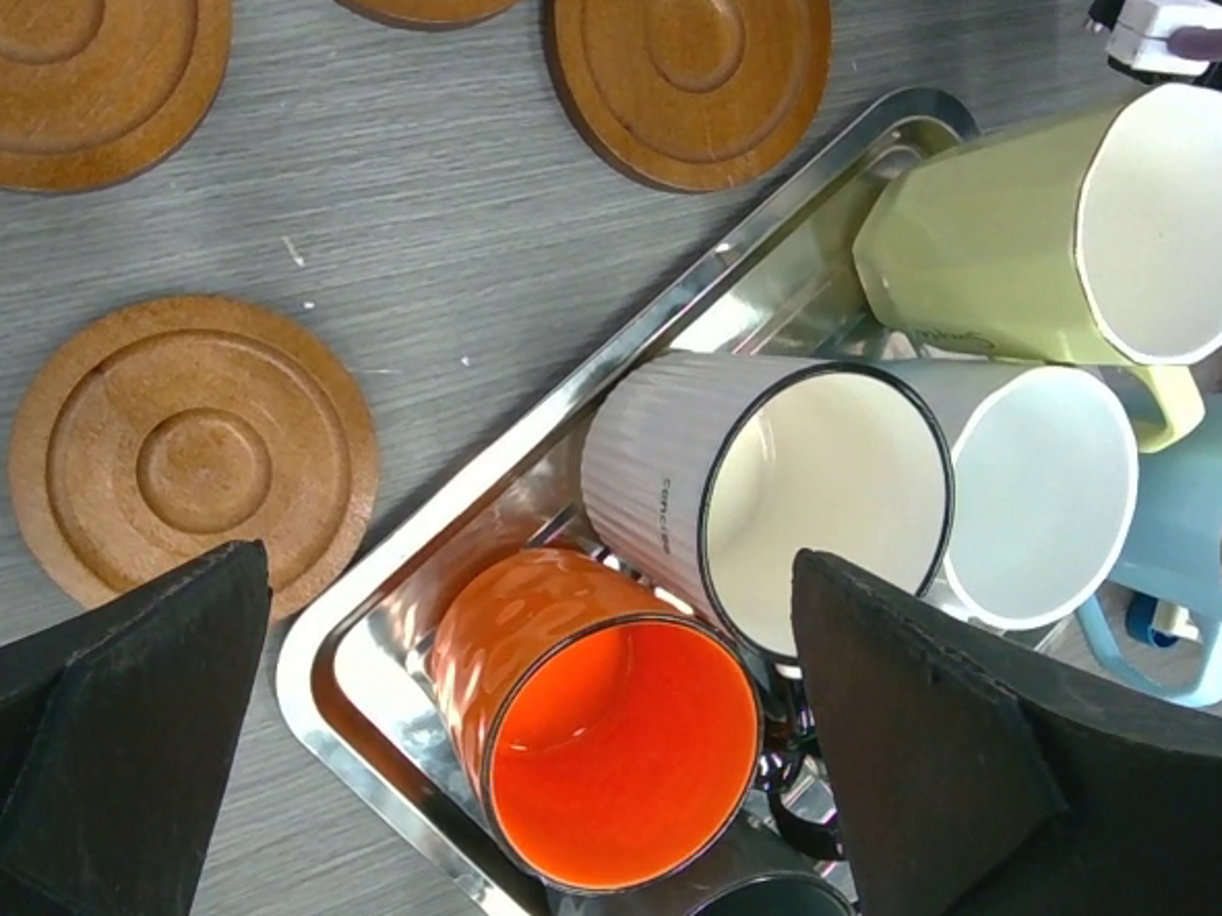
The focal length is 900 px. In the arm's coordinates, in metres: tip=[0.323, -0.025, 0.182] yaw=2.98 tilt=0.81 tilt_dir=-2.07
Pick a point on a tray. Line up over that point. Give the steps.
Tray: at (741, 263)
Going straight down, the gripper lands at: (377, 456)
Error right in the image ≈ 0.139 m
Error up in the image ≈ 0.067 m
Image right, in the arm's axes = (cos(yaw), sin(yaw)) = (cos(2.98), sin(2.98)) = (-0.987, 0.161)
Image up, in the arm's axes = (-sin(yaw), cos(yaw)) = (-0.161, -0.987)
Move = error right × image right + error up × image up = 0.139 × (-0.987, 0.161) + 0.067 × (-0.161, -0.987) = (-0.148, -0.044) m
New position = tip + move = (0.323, -0.025) + (-0.148, -0.044) = (0.175, -0.069) m
Length of the move = √((-0.148)² + (-0.044)²) = 0.154 m
Lined up already (within 0.02 m)? 0.154 ≥ 0.02, so no
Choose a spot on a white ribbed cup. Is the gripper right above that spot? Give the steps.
White ribbed cup: at (656, 468)
Going straight down, the gripper lands at: (377, 456)
Error right in the image ≈ 0.074 m
Error up in the image ≈ 0.000 m
Image right, in the arm's axes = (cos(yaw), sin(yaw)) = (cos(2.98), sin(2.98)) = (-0.987, 0.161)
Image up, in the arm's axes = (-sin(yaw), cos(yaw)) = (-0.161, -0.987)
Move = error right × image right + error up × image up = 0.074 × (-0.987, 0.161) + 0.000 × (-0.161, -0.987) = (-0.073, 0.012) m
New position = tip + move = (0.323, -0.025) + (-0.073, 0.012) = (0.250, -0.013) m
Length of the move = √((-0.073)² + 0.012²) = 0.074 m
Lined up (within 0.02 m)? 0.074 ≥ 0.02, so no
